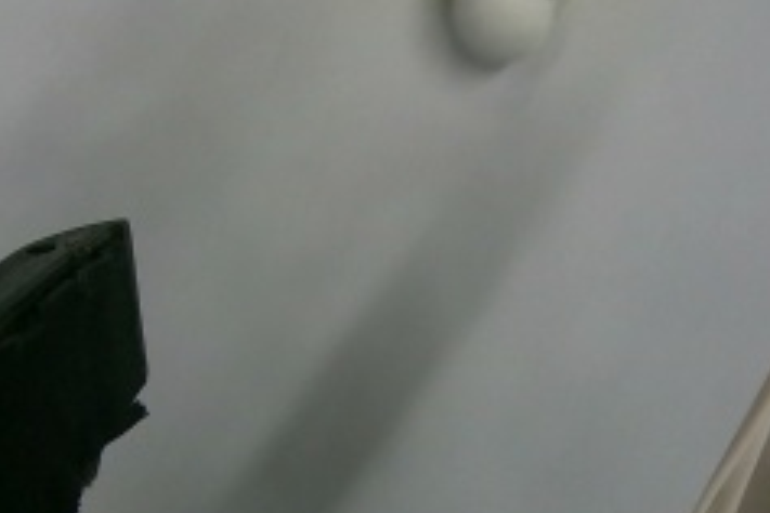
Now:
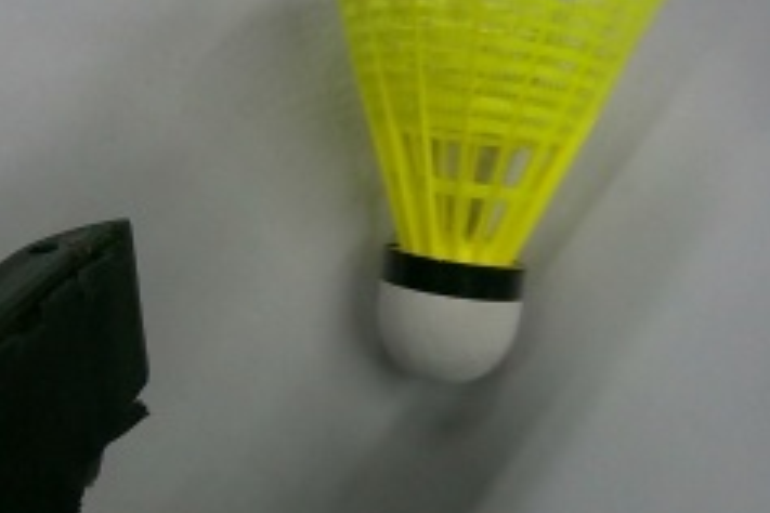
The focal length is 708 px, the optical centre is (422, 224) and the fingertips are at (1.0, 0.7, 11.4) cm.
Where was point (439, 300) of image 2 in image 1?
out of view
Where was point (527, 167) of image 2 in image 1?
out of view
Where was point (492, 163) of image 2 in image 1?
out of view
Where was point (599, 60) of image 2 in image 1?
out of view
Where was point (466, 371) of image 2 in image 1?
[518, 49]
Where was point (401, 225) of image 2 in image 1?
out of view
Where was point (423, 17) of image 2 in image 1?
out of view
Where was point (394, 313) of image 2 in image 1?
[465, 7]
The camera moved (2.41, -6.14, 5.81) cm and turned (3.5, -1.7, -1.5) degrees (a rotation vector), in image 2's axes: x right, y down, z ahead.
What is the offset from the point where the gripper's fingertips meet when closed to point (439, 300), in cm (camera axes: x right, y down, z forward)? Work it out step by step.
Match in image 1: out of view, so can't triangulate
Depth ≈ 12.4 cm
Right of the camera = (x - centre x) × depth / focal length = (439 - 422) × 12.4 / 708 = 0.3 cm
Down from the camera = (y - centre y) × depth / focal length = (300 - 224) × 12.4 / 708 = 1.3 cm
From the fingertips = (right, down, depth) - fingertips = (0.3, 1.3, 12.4) - (1.0, 0.7, 11.4) = (-0.7, 0.6, 1.0) cm
Between the fingers? maybe
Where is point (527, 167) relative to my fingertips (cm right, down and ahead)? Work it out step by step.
Match in image 1: out of view, so can't triangulate
Depth ≈ 12.6 cm
Right of the camera = (x - centre x) × depth / focal length = (527 - 422) × 12.6 / 708 = 1.9 cm
Down from the camera = (y - centre y) × depth / focal length = (167 - 224) × 12.6 / 708 = -1.0 cm
From the fingertips = (right, down, depth) - fingertips = (1.9, -1.0, 12.6) - (1.0, 0.7, 11.4) = (0.9, -1.7, 1.2) cm
Between the fingers? no
